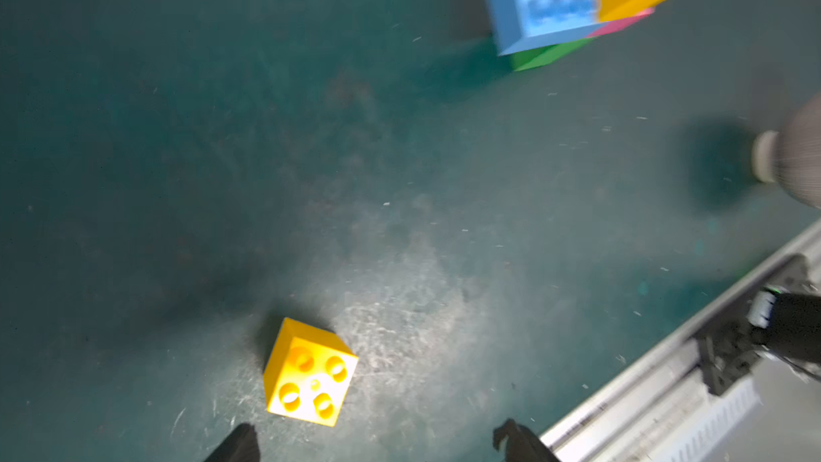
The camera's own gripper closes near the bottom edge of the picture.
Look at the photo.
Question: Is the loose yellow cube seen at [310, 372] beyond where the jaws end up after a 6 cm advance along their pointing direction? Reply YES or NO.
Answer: NO.

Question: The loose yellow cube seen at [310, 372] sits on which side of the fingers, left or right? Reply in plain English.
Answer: To reach the loose yellow cube seen at [310, 372], the hand has to go left.

